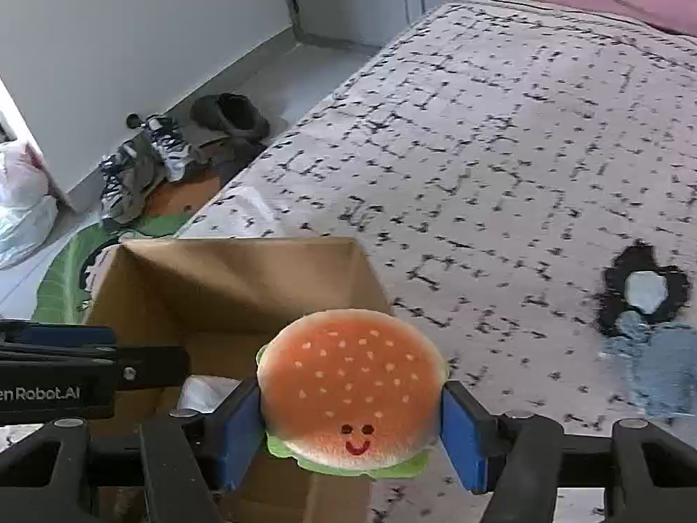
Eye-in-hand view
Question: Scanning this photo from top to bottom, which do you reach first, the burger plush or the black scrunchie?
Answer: the black scrunchie

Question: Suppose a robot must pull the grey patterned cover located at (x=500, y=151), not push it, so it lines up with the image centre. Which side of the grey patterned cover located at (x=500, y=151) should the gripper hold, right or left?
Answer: left

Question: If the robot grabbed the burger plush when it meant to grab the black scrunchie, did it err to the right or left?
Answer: left

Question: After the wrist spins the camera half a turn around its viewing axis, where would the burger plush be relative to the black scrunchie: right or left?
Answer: right

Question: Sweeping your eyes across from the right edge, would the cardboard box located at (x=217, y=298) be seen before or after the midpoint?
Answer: after

